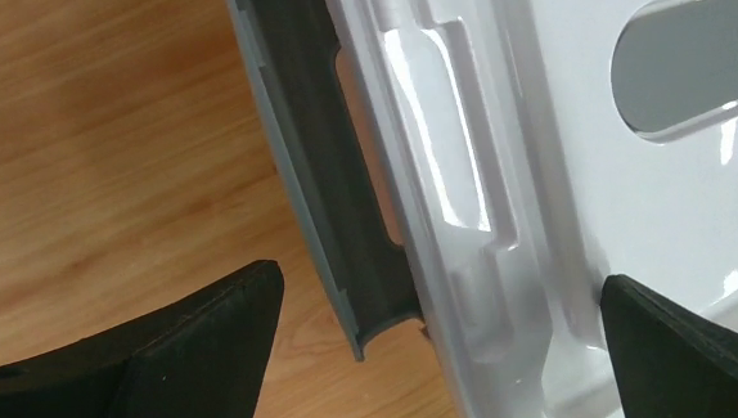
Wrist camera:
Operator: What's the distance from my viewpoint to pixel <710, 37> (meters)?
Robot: 0.140 meters
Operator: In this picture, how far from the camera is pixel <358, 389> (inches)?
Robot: 11.8 inches
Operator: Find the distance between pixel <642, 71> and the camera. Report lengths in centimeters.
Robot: 13.7 centimeters
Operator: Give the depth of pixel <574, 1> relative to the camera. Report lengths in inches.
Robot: 5.1 inches
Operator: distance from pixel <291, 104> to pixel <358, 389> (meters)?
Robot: 0.201 meters
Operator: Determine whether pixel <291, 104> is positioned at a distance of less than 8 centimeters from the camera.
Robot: no
